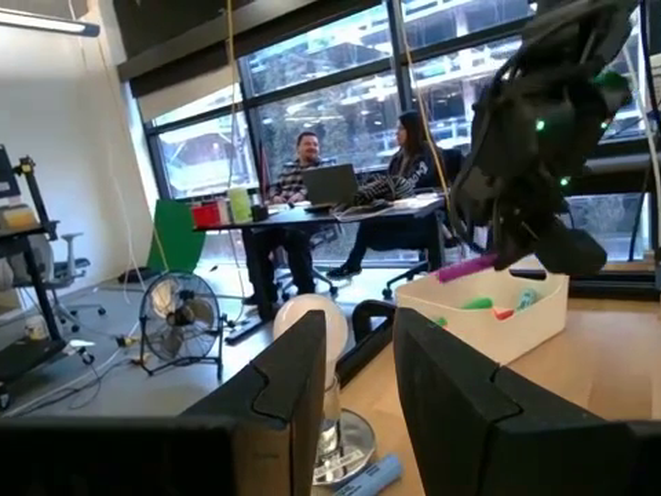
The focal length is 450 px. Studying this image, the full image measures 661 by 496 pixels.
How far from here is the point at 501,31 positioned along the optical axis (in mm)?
3076

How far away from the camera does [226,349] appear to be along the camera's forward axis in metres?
2.804

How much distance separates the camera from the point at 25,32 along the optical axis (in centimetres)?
403.8

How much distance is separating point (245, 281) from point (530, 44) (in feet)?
11.480

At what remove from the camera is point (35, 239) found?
9.278 feet

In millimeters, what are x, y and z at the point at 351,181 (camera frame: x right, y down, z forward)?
(116, -367, 2458)

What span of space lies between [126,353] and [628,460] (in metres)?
3.369

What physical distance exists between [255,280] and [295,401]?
319.2 centimetres

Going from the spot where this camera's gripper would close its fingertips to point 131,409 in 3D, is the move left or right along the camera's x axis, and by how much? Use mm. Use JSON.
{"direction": "left", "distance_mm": 1027}

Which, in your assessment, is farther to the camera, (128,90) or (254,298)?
(128,90)

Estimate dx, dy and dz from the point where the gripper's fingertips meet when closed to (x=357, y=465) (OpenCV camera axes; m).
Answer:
(0.014, 0.156, 0.250)

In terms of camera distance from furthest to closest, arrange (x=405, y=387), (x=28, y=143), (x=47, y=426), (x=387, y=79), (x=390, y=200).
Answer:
(x=28, y=143) > (x=387, y=79) > (x=390, y=200) > (x=405, y=387) > (x=47, y=426)

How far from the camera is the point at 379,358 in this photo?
1.854 ft

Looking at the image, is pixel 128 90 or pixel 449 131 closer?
pixel 449 131

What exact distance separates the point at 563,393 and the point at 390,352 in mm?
208

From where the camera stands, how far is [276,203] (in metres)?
3.260

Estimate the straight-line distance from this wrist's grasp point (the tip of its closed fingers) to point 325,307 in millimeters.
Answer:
237

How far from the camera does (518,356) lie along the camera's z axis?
50.6cm

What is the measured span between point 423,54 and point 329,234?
1.519 m

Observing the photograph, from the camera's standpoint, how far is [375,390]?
1.621 feet

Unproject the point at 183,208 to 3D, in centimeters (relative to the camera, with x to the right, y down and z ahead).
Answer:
(-113.3, -30.3, 342.0)

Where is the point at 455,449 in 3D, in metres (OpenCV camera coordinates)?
(0.019, 0.031, 0.069)

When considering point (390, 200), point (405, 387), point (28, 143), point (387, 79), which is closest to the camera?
point (405, 387)

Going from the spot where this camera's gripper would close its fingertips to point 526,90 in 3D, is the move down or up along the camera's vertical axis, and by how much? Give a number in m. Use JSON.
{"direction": "up", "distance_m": 0.145}

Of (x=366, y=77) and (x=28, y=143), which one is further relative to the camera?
(x=28, y=143)

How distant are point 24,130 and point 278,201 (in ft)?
8.766

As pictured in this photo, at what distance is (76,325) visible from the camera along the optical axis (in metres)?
3.619
